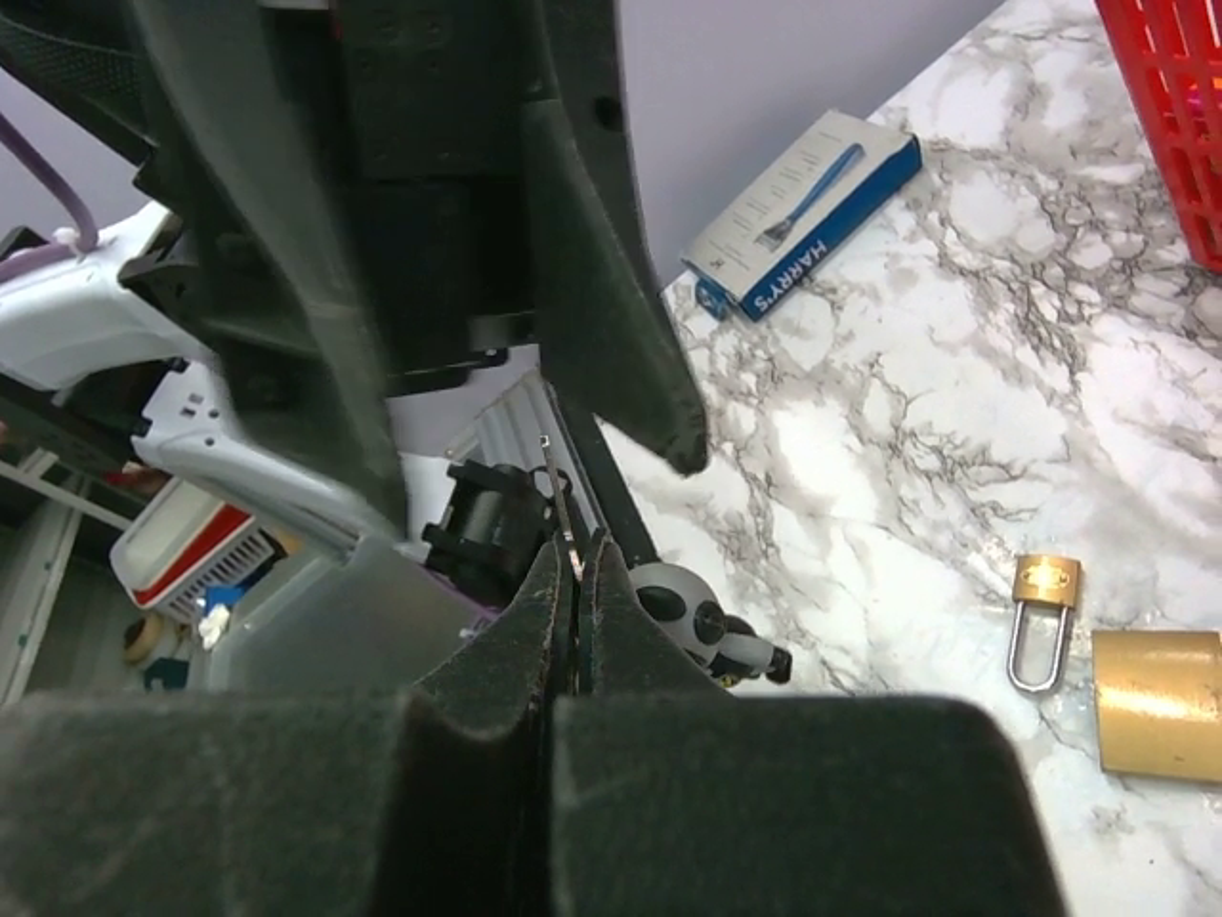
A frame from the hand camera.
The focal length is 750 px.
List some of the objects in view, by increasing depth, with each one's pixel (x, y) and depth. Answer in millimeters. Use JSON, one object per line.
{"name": "panda toy", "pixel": [690, 621], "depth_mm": 167}
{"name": "gold cylinder", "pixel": [1158, 694], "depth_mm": 333}
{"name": "brass padlock", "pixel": [1045, 579], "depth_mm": 393}
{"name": "gold cylinder", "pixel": [1037, 577], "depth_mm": 395}
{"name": "blue razor box", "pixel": [841, 170], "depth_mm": 628}
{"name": "clear plastic bin", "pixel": [379, 619], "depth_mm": 746}
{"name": "gold cylinder", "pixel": [146, 642], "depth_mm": 2449}

